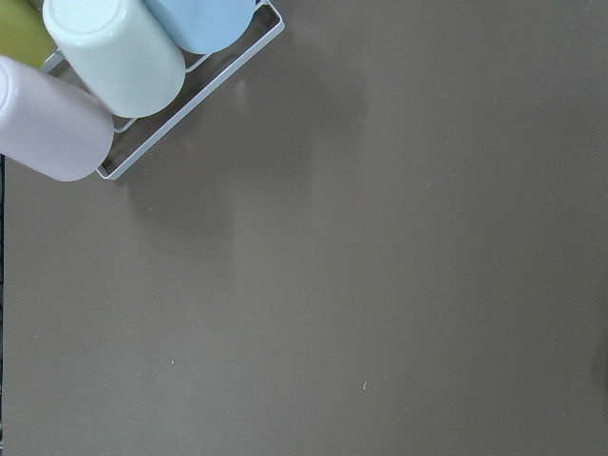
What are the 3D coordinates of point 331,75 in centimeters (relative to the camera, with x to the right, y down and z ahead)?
(2.4, -14.2, 40.3)

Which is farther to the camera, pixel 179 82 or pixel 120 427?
pixel 120 427

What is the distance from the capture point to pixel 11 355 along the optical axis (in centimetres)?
46.3

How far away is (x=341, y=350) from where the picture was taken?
41.2 cm

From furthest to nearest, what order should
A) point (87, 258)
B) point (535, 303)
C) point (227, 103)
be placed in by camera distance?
point (87, 258) > point (227, 103) > point (535, 303)

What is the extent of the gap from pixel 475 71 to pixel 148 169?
0.315 m

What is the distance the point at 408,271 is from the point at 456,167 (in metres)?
0.101

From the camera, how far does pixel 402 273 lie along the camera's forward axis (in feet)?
1.315

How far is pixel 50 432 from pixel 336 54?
47.8 cm

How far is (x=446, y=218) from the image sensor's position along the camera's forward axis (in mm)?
394

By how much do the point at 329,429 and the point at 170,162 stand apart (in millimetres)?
297

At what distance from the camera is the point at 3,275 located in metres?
0.462

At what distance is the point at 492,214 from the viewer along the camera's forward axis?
1.272ft

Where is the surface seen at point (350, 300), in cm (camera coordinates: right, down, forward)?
(4.2, 6.5, 40.9)

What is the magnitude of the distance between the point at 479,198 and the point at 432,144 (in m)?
0.062

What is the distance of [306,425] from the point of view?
16.51 inches

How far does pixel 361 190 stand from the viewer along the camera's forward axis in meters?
0.403

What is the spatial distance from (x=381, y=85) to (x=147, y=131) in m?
0.227

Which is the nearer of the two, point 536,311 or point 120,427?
point 536,311

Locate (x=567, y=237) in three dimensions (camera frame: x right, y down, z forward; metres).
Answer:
(0.226, 0.006, 0.379)

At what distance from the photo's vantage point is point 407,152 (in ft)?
1.300

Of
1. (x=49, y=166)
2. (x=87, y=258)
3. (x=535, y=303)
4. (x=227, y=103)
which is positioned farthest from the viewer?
(x=87, y=258)

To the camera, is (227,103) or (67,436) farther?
(67,436)
